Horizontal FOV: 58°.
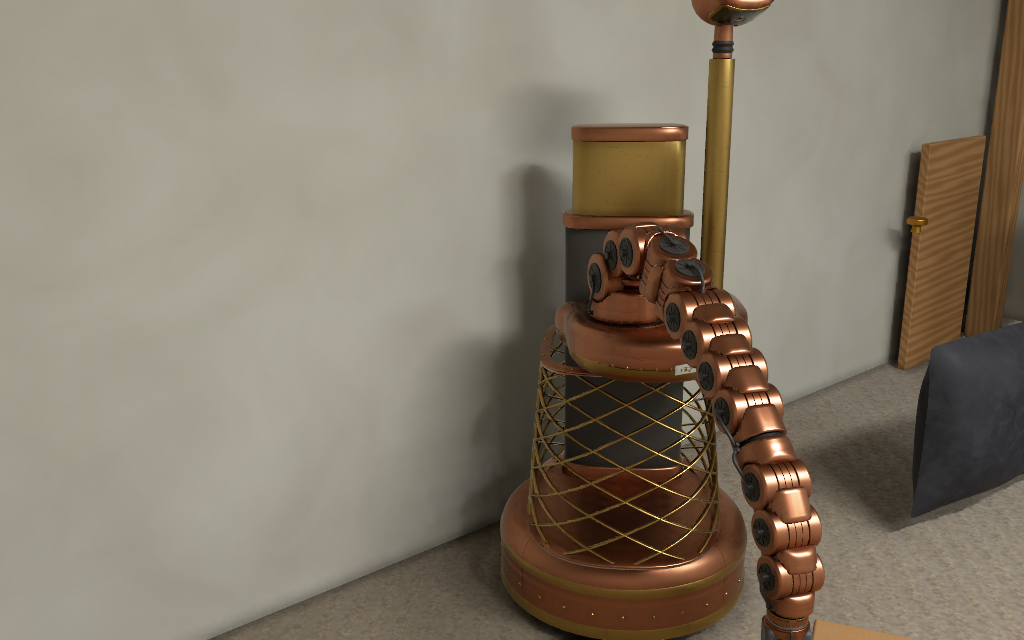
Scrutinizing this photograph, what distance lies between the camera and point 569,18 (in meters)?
2.25

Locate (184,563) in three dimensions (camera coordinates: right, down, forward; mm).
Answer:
(-674, 501, 1914)

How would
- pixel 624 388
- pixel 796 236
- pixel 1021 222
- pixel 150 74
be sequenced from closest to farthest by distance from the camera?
1. pixel 150 74
2. pixel 624 388
3. pixel 796 236
4. pixel 1021 222

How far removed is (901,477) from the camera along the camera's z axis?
2676mm

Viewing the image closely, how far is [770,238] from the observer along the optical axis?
2964mm

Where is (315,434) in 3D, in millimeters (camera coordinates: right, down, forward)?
(-432, 252, 2047)

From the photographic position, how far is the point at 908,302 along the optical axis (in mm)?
3466

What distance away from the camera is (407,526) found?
89.34 inches

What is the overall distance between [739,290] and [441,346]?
113.8 cm

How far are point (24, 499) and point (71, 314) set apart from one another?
13.71 inches

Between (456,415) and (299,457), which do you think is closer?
(299,457)

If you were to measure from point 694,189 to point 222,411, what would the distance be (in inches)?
58.04

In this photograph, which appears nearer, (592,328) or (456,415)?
(592,328)

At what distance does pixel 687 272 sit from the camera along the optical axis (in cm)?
166.4

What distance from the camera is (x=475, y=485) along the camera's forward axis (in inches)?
93.82

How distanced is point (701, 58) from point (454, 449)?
4.166 ft

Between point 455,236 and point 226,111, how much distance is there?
61.1 cm

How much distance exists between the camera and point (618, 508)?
2.10 metres

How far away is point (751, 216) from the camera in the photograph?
2.88 metres

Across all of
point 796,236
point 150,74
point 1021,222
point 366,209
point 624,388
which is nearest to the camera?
point 150,74

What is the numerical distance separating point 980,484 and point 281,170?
71.37 inches

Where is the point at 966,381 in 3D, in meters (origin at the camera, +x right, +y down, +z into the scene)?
(1.071, 0.145, 2.191)

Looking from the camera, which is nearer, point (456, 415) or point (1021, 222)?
point (456, 415)
